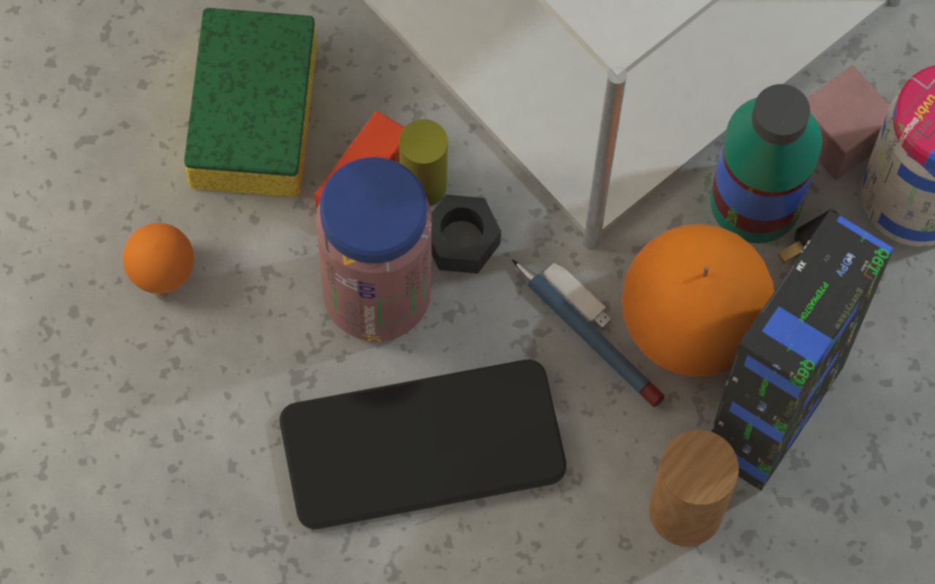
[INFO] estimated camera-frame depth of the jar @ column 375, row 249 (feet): 4.8
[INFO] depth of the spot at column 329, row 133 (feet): 5.3
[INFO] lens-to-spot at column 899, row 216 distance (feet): 5.1
